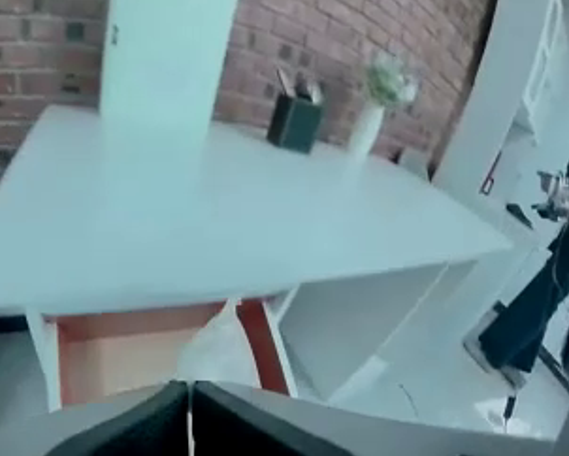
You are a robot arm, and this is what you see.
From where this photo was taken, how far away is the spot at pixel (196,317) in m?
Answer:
0.425
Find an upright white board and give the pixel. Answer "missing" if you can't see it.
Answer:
(168,44)
